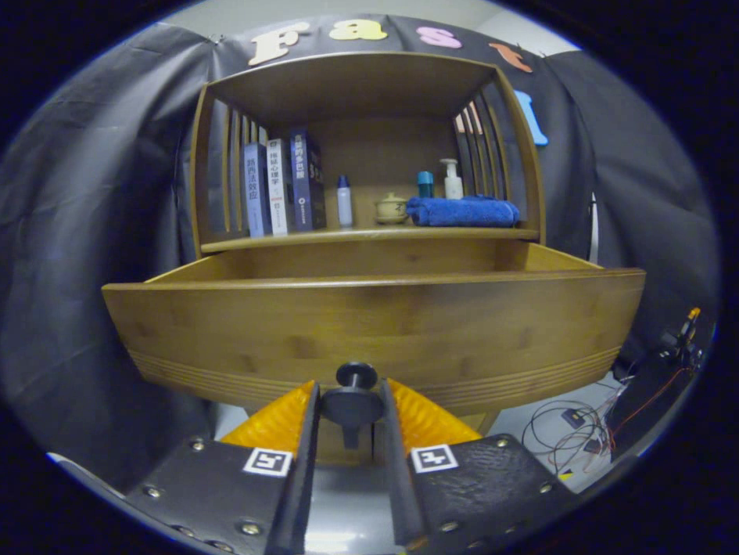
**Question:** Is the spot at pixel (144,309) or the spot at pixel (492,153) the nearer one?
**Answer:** The spot at pixel (144,309).

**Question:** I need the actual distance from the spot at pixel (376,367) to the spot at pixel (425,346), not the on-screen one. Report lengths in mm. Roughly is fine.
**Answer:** 35mm.

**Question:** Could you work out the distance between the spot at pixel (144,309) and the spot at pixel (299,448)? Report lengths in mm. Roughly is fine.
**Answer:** 191mm.

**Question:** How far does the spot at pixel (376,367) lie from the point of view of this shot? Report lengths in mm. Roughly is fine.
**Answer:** 156mm.

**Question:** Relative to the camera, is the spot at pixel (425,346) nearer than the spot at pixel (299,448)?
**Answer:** No.

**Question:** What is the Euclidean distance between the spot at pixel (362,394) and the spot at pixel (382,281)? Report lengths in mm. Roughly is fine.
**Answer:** 72mm.

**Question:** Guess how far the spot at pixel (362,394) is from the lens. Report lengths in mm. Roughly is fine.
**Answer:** 119mm.

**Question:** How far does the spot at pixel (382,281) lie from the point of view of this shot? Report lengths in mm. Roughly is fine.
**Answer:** 143mm.

